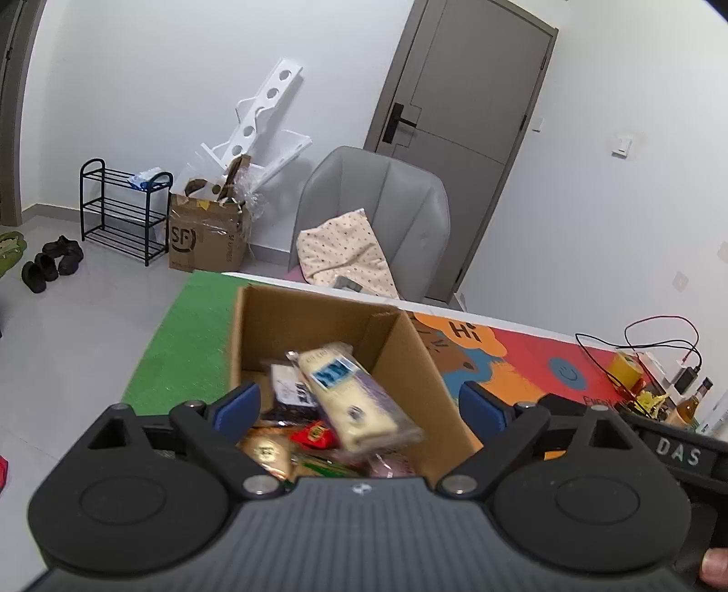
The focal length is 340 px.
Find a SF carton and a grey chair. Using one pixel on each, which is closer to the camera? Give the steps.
SF carton: at (204, 237), depth ≈ 158.4 cm
Grey chair: at (382, 213), depth ≈ 107.6 cm
Compare the depths: 107.6 < 158.4
Answer: grey chair
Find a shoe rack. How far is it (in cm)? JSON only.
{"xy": [121, 210], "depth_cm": 172.7}
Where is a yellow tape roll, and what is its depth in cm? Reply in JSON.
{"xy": [629, 364], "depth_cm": 53.8}
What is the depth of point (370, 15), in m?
1.321
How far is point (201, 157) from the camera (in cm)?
140.0
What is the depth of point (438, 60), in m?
1.478
